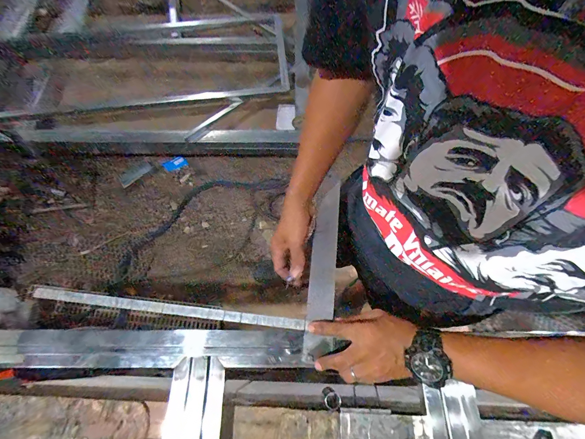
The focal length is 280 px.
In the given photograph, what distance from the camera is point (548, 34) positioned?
0.506 ft

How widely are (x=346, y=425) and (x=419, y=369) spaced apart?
0.545 ft

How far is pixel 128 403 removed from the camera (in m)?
0.458

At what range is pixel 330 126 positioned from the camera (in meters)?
0.442

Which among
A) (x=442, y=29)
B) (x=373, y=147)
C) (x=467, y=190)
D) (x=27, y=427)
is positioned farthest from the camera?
(x=27, y=427)

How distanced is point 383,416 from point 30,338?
576mm

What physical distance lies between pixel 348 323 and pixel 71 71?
0.434 metres

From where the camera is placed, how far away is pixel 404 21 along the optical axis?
231 millimetres

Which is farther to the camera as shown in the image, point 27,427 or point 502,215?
point 27,427

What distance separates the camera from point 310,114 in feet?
1.393

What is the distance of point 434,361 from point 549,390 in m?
0.108

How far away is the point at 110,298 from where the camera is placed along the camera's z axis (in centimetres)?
46.1

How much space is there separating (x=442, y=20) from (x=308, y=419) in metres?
0.518

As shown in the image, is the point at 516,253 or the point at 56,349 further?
the point at 56,349

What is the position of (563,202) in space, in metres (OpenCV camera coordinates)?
(0.176, -0.011, 0.185)

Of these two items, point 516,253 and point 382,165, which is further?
point 382,165

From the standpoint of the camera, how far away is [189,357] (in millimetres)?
449

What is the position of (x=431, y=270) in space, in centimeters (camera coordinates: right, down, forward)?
(18.4, 6.7, 37.5)

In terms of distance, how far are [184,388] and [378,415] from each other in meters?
0.303

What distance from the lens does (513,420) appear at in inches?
17.13

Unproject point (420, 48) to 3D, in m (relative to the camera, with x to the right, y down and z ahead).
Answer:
(0.097, -0.129, 0.214)

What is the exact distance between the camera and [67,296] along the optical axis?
1.532ft

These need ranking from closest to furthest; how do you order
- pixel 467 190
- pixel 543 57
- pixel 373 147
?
pixel 543 57 < pixel 467 190 < pixel 373 147
